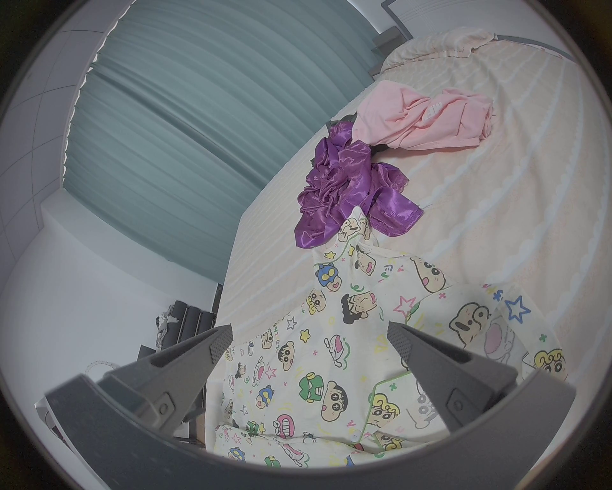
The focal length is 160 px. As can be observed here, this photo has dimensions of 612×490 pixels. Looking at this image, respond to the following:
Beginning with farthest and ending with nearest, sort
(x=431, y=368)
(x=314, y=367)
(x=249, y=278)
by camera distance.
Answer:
(x=249, y=278), (x=314, y=367), (x=431, y=368)

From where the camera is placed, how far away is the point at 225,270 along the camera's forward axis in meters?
2.13

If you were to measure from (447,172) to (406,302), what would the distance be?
221 mm

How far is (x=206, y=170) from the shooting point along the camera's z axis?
1.27 metres

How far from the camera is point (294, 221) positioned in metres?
0.52

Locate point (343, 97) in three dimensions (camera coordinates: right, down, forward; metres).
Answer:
(0.306, -1.209, 1.049)

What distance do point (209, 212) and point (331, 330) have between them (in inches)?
68.25

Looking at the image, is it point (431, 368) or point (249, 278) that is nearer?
point (431, 368)

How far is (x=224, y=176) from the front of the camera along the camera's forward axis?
4.398 ft

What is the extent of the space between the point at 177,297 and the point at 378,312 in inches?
91.86

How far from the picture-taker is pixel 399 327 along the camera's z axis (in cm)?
7.8

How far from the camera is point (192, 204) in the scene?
1.45 metres

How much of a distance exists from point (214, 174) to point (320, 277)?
1.51 meters

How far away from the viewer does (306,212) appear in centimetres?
45.8

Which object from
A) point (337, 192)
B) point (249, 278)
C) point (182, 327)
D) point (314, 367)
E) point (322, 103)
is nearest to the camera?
point (314, 367)

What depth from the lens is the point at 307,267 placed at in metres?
0.36

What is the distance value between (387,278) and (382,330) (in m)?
0.07

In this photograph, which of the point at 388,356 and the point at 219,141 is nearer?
the point at 388,356

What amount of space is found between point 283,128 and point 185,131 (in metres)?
0.83

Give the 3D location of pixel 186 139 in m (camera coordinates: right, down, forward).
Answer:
(-1.003, -0.884, 1.046)

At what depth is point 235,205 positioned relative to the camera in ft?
5.08

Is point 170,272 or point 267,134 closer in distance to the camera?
point 267,134

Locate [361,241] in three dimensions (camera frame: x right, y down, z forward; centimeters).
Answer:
(8.6, -0.6, 24.9)
